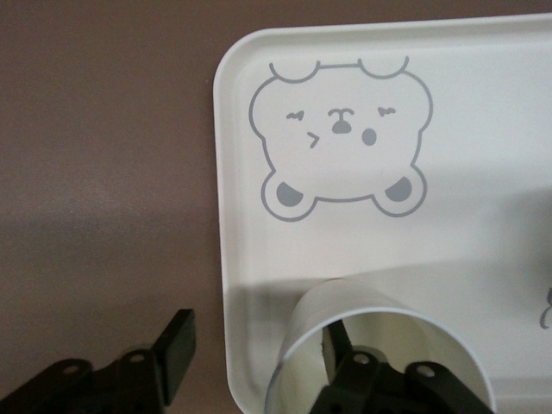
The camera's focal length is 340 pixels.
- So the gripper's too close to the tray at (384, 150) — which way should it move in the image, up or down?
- Down
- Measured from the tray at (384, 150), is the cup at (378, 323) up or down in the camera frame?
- Down
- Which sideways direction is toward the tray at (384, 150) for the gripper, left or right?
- Right
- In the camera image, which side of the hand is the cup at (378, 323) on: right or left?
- Right
